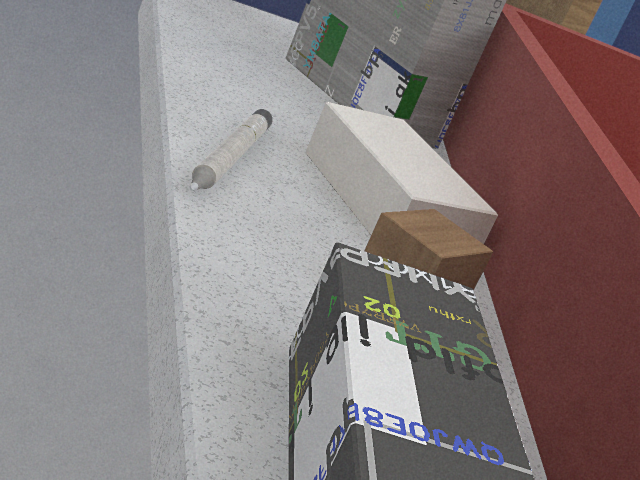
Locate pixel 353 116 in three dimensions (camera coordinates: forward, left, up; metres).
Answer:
(0.473, -0.014, 0.053)

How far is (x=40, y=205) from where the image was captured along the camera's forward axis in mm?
1890

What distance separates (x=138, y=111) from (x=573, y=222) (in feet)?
7.099

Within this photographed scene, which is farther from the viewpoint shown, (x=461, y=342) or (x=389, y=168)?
(x=389, y=168)

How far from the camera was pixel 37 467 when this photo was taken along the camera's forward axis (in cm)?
130.7

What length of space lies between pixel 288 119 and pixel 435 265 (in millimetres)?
188

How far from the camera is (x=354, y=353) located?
25.9cm

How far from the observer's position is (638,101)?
600 mm

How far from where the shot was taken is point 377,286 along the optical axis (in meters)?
0.297

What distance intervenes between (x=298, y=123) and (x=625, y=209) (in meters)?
0.221

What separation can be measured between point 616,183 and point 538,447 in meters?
0.086

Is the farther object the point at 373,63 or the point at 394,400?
the point at 373,63

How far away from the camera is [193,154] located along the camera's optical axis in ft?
1.437

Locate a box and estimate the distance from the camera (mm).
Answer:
(391, 170), 429 mm

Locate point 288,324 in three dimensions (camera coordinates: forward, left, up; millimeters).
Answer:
(344, 10, -27)

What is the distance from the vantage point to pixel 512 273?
16.16 inches

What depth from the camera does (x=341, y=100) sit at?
0.572 meters

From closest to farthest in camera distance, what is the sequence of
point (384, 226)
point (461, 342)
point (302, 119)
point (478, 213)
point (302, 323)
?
point (461, 342) < point (302, 323) < point (384, 226) < point (478, 213) < point (302, 119)
